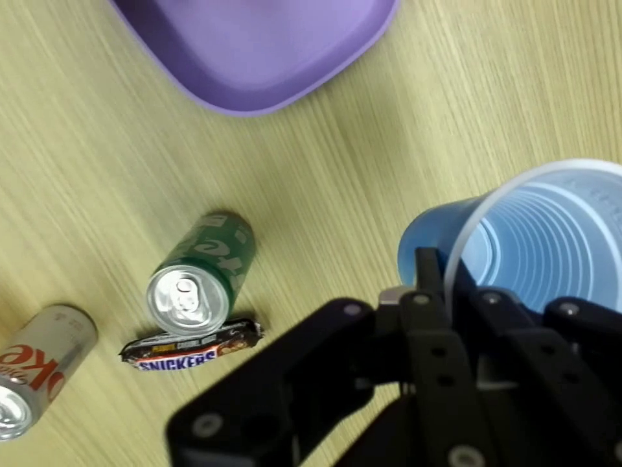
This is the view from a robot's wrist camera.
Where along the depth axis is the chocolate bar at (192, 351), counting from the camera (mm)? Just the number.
424
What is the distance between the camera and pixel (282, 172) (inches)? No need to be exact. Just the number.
15
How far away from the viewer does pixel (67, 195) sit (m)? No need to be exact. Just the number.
0.41
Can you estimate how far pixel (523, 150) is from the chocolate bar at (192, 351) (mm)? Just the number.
326
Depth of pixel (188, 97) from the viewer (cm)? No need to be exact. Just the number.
37
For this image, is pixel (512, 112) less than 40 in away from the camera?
Yes.
